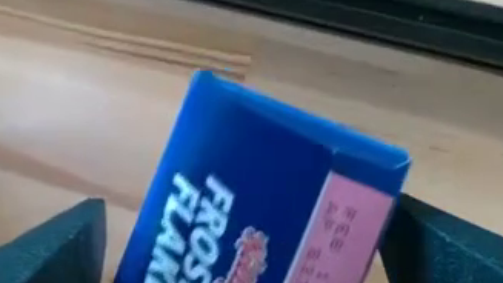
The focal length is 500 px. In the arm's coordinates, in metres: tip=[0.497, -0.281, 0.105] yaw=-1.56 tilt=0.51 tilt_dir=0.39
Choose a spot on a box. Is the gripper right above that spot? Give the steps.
Box: pixel (274, 188)
Spot straight below the gripper: (244, 212)
Offset right in the image ≈ 0.008 m
Offset up in the image ≈ 0.006 m
Image right, in the arm's axes = (cos(yaw), sin(yaw)) = (cos(-1.56), sin(-1.56)) = (0.011, -1.000)
Image up, in the arm's axes = (-sin(yaw), cos(yaw)) = (1.000, 0.011)
Move = offset right × image right + offset up × image up = 0.008 × (0.011, -1.000) + 0.006 × (1.000, 0.011) = (0.006, -0.008) m
Goal = tip + move = (0.497, -0.281) + (0.006, -0.008) = (0.503, -0.289) m
Distance to move = √(0.006² + (-0.008)²) = 0.010 m
Lined up (within 0.02 m)? 0.010 < 0.02, so yes
